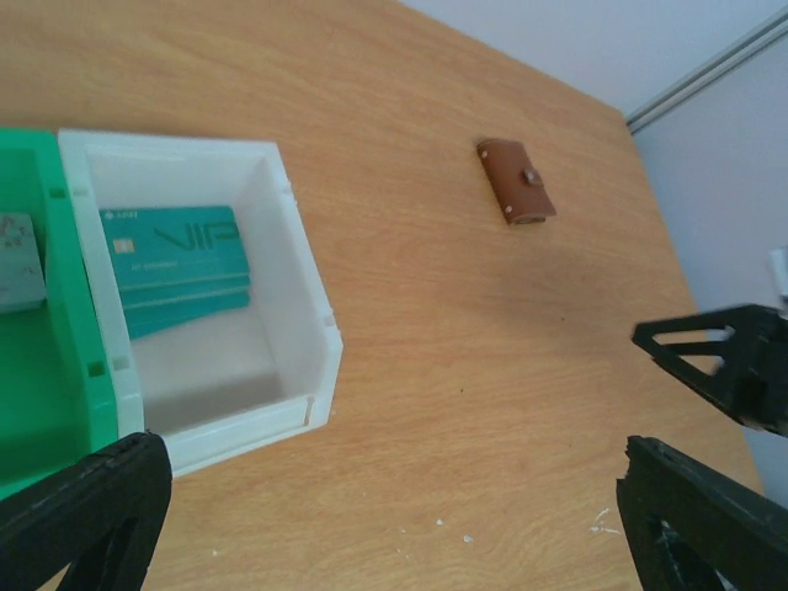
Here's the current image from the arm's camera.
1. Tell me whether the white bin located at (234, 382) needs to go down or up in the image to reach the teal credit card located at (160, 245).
up
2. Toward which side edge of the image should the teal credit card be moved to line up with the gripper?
right
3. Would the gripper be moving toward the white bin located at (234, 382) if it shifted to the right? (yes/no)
no
